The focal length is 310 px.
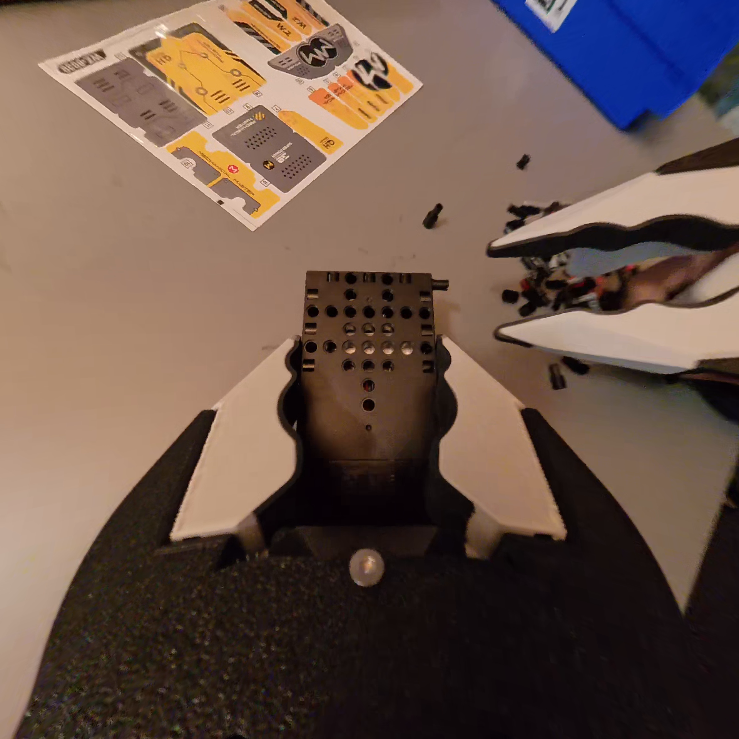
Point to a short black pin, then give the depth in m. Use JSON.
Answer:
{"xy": [440, 284], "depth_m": 0.143}

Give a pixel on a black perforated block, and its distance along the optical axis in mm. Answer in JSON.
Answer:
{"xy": [368, 347], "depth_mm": 128}

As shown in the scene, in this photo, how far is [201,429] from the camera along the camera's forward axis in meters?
0.08

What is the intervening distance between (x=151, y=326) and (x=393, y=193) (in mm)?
160

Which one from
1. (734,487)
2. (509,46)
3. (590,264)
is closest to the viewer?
(590,264)

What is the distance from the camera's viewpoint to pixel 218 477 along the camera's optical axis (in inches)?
2.79

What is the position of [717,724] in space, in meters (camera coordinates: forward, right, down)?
(0.149, 0.167, 0.170)

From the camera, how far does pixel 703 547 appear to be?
196 mm

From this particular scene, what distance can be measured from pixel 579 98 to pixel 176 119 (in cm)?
36.4

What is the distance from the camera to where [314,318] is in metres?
0.13

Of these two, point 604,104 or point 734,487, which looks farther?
point 604,104

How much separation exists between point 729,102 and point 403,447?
1987 millimetres

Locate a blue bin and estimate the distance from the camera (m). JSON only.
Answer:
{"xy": [624, 60], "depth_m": 0.275}

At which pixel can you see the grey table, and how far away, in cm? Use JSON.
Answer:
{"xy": [119, 320], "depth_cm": 13.4}

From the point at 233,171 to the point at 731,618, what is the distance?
0.38 metres

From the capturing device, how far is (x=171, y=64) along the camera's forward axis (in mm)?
178

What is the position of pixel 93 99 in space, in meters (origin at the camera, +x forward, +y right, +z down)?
(0.158, -0.141, -0.137)

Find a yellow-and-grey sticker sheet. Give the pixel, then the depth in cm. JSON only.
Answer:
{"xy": [224, 112], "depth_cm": 17.9}

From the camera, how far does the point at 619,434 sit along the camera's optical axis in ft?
0.66

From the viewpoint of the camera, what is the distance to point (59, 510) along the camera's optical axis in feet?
0.36

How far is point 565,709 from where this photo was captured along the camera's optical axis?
0.126ft
